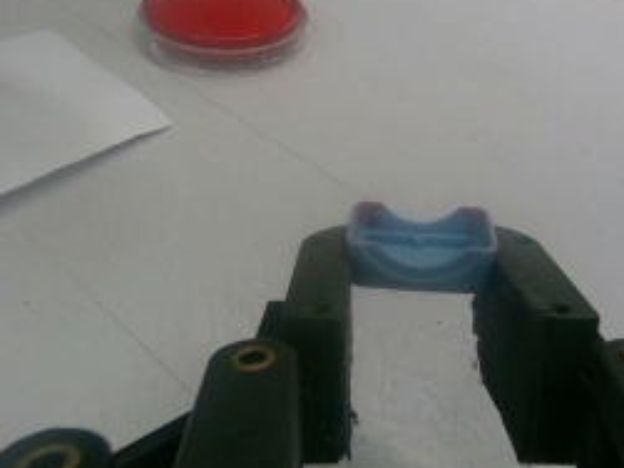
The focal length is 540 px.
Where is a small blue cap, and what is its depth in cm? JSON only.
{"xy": [418, 250], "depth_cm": 8.2}
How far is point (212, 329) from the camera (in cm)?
15.6
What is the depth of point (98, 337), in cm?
15.0
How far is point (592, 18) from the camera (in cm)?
32.8
